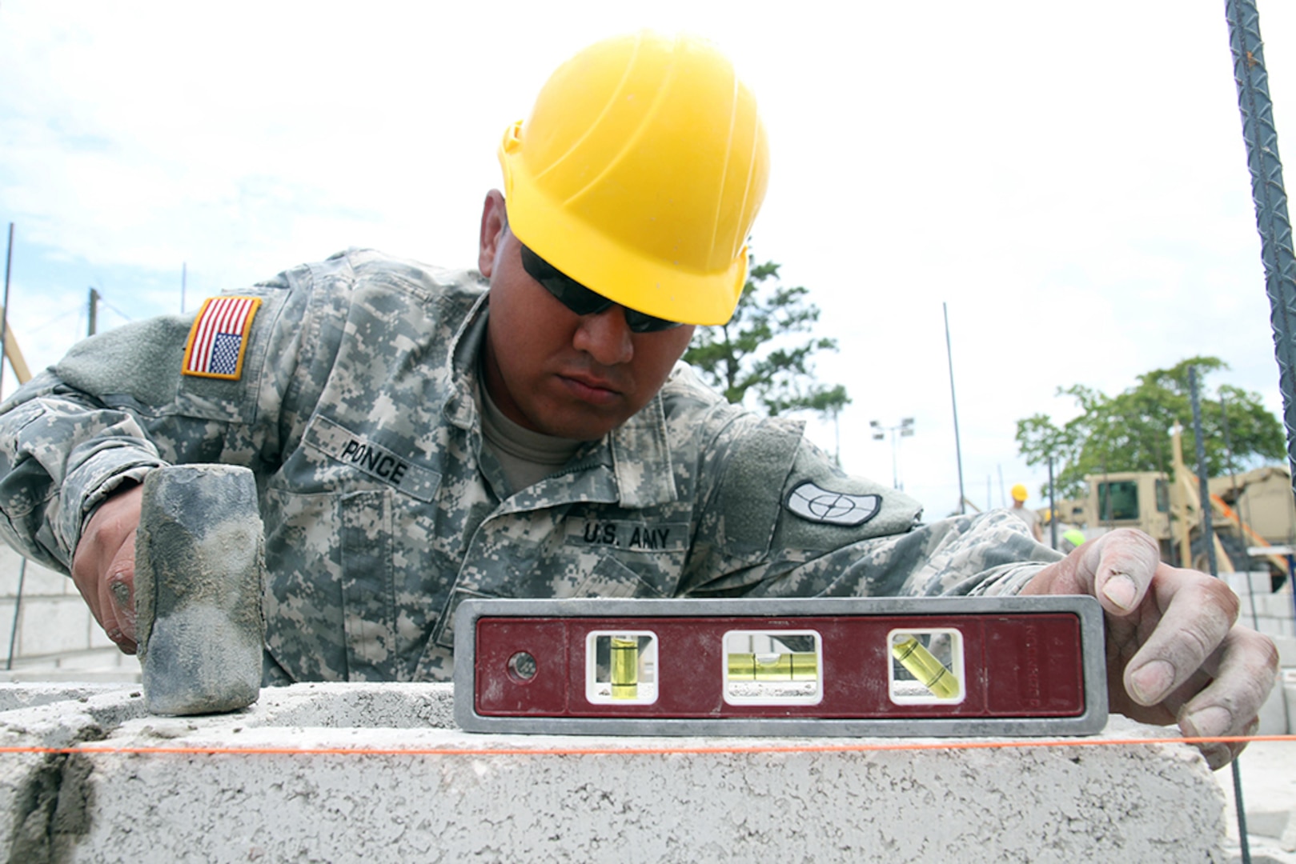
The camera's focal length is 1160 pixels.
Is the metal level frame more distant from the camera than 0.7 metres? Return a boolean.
False
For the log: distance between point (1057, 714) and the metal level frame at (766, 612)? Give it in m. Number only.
0.120
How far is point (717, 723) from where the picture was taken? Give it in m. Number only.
0.454
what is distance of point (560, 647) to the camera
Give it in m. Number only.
0.461
